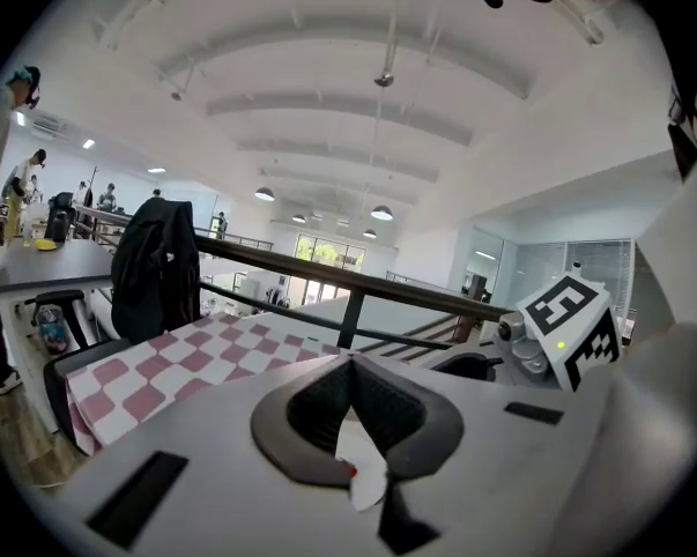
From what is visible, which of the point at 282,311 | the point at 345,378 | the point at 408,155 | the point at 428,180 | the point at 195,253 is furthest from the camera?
the point at 428,180

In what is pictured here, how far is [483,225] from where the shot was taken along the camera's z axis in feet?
8.575

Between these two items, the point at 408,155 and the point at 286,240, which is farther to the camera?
the point at 286,240

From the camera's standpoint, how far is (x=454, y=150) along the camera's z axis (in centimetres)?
246.8

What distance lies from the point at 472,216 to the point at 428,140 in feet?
5.286

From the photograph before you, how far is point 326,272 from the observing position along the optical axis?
65.2 centimetres

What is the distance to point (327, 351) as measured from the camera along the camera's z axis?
22.51 inches

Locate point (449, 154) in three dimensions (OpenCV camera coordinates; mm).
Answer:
(1927, -2378, 2623)

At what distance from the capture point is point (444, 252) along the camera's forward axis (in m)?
3.207

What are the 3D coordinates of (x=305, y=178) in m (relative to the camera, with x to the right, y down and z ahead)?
(-1.223, -2.840, 4.466)

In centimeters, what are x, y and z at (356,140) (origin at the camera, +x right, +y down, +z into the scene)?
(16.2, -286.8, 303.6)

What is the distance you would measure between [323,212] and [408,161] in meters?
3.088

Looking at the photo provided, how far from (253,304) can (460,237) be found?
348.6cm

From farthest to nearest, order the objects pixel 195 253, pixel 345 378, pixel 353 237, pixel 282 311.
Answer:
pixel 353 237
pixel 282 311
pixel 195 253
pixel 345 378

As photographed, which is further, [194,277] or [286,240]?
[286,240]

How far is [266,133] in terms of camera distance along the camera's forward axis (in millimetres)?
3079

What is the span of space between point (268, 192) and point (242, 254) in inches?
154.79

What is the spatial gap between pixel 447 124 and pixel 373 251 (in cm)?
389.0

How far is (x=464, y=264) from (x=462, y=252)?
22.1 centimetres

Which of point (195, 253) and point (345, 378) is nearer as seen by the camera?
point (345, 378)

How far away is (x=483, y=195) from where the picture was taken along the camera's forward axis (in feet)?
6.632

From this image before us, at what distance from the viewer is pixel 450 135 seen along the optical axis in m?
2.204

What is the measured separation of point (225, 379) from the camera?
31.9 cm
